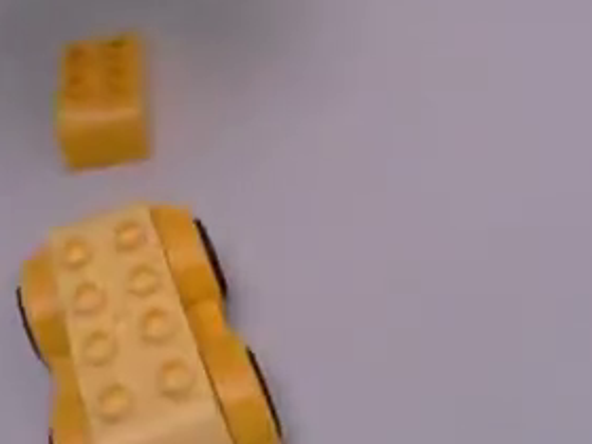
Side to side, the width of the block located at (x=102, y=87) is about 3.2 cm.
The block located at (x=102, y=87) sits 30.9 cm from the camera.
